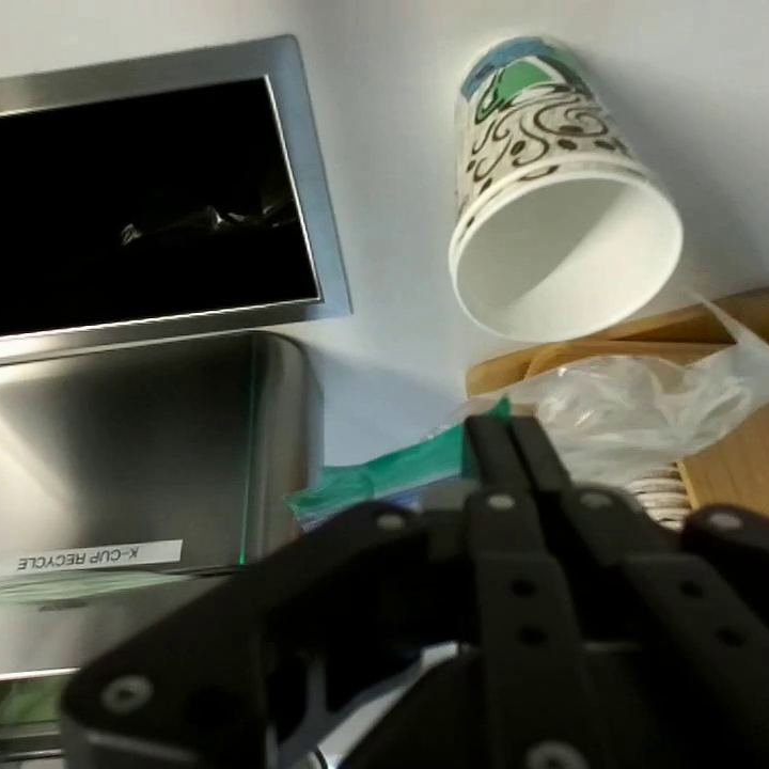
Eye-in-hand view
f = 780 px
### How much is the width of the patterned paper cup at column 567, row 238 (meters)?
0.075 m.

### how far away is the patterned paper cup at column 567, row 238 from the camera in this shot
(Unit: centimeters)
35.3 cm.

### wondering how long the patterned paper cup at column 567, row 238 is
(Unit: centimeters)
12.4 cm.

